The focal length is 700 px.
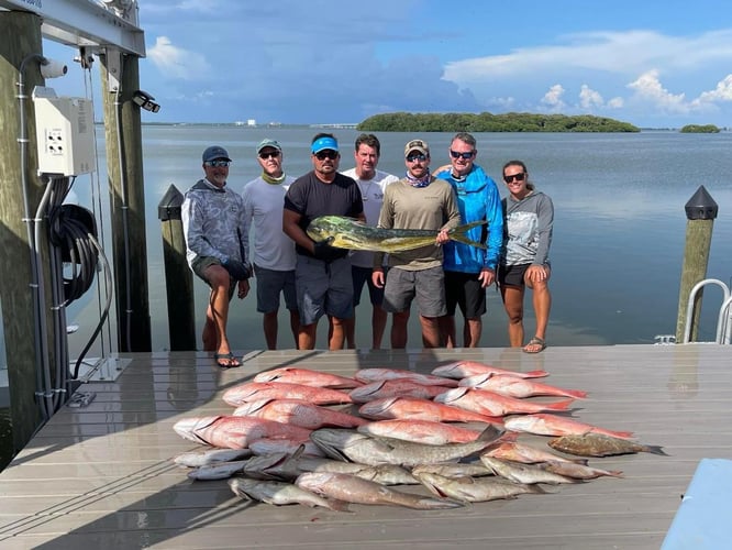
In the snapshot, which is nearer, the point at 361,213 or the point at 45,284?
the point at 45,284

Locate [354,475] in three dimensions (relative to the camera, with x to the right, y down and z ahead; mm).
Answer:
(-58, 1015, 3549)

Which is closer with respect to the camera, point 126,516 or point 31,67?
point 126,516

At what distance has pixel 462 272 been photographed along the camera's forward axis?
6027 millimetres

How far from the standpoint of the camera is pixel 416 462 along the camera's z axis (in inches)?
146

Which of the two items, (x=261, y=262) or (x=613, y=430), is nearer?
(x=613, y=430)

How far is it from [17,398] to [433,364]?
9.91 ft

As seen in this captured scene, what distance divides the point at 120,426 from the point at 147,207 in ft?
58.4

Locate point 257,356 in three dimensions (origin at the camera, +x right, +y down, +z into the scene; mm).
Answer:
(-902, 682, 5848)

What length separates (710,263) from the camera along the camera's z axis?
1591 cm

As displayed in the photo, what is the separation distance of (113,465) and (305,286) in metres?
2.34

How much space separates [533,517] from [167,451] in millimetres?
2088

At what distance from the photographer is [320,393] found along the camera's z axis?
471cm

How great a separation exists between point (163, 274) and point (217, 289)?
8.88 metres

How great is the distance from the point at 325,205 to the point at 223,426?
226cm

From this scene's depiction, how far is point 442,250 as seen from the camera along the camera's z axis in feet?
19.4

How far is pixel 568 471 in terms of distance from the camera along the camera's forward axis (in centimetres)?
367

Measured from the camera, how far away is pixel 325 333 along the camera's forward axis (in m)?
10.5

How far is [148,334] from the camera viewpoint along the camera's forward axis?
6.78 meters

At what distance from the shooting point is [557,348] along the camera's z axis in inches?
245

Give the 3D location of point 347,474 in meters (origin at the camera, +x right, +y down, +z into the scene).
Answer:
(-0.09, 1.01, 3.55)

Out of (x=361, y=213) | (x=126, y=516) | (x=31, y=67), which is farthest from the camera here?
(x=361, y=213)

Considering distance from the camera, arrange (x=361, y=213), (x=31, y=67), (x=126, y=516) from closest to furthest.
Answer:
(x=126, y=516)
(x=31, y=67)
(x=361, y=213)
